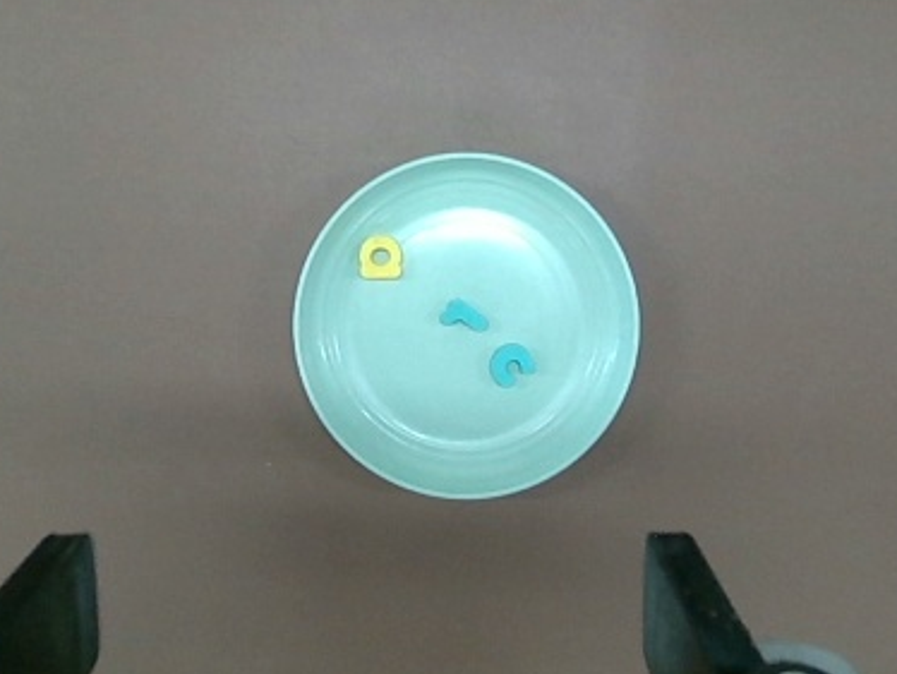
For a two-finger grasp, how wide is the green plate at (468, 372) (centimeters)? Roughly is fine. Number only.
20
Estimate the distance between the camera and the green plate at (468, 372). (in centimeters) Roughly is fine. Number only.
55
